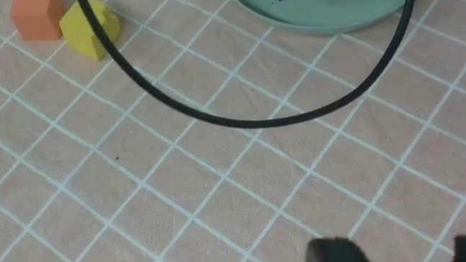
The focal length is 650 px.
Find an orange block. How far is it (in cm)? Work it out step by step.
Location: (37, 10)
Edge pixels: (10, 12), (63, 10)
Apparent size = sqrt((63 - 10)**2 + (12 - 10)**2) = 53 px
True size ~ 4.7 cm
Depth = focal length * true size / apparent size = 650 * 4.7 / 53 = 57.6 cm
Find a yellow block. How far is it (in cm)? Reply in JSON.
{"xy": [79, 37], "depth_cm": 54.8}
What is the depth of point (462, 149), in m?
0.471
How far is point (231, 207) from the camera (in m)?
0.479
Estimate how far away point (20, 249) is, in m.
0.491
